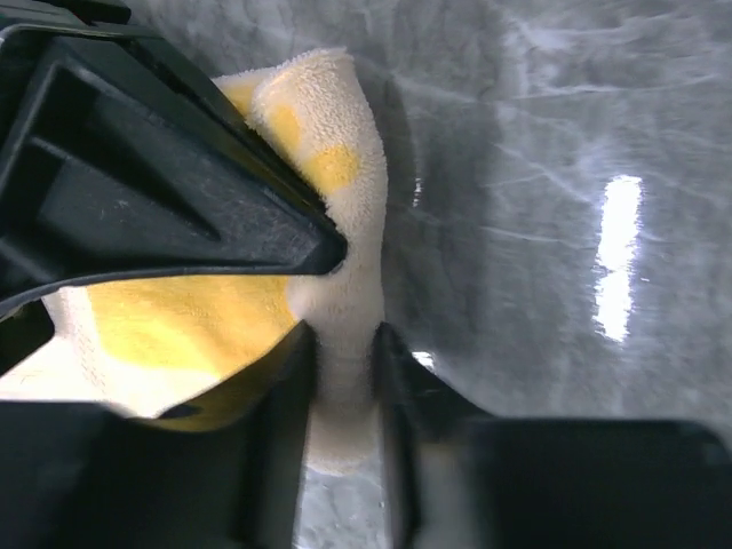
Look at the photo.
From the camera's point of view, which is nearer: the surface at (x=187, y=161) or the surface at (x=229, y=20)?
The surface at (x=187, y=161)
From the camera's point of view, which is nearer: the surface at (x=474, y=331) or the surface at (x=191, y=175)?
The surface at (x=191, y=175)
how far away is the surface at (x=566, y=235) from the camera in this shot
0.132 meters
How far from the surface at (x=474, y=331) is the surface at (x=514, y=323)?
0.013 meters
